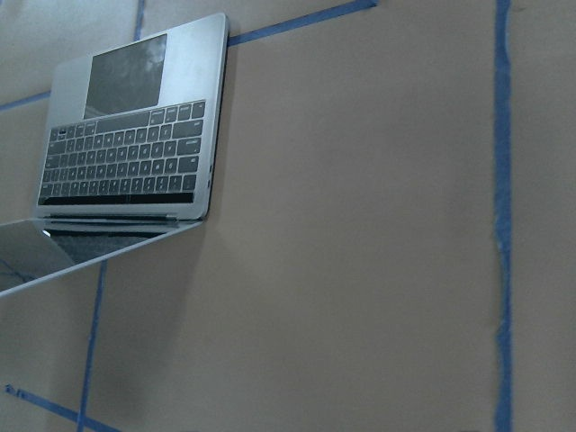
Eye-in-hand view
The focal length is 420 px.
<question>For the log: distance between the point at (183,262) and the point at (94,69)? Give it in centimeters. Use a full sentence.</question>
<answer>The distance of the point at (183,262) from the point at (94,69) is about 30.1 centimeters.</answer>
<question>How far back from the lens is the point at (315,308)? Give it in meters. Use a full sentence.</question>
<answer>In this image, the depth of the point at (315,308) is roughly 0.321 meters.</answer>
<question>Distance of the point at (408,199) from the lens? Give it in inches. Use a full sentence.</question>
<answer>The depth of the point at (408,199) is 11.7 inches.</answer>
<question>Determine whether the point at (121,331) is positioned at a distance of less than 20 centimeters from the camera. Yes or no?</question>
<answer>no</answer>
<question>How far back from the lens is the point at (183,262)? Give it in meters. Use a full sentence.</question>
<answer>Along the camera's viewing axis, the point at (183,262) is 0.401 meters out.</answer>
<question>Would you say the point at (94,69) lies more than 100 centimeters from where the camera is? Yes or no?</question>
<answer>no</answer>
